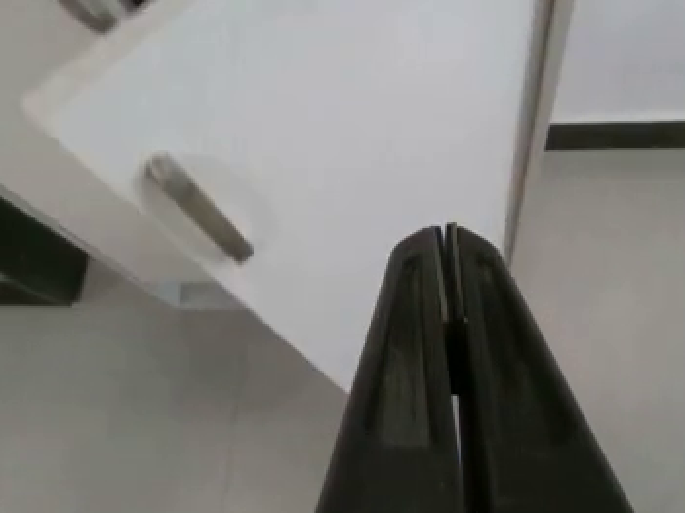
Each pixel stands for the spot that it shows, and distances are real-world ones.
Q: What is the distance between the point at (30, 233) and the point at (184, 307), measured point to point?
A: roughly 26.1 cm
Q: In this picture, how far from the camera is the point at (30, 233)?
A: roughly 105.0 cm
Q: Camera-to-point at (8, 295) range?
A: roughly 116.9 cm
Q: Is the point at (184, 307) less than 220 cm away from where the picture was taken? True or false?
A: true
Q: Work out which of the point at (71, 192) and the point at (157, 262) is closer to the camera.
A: the point at (71, 192)
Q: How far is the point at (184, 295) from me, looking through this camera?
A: roughly 107.5 cm
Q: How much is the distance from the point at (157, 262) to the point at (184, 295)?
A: roughly 14.1 cm
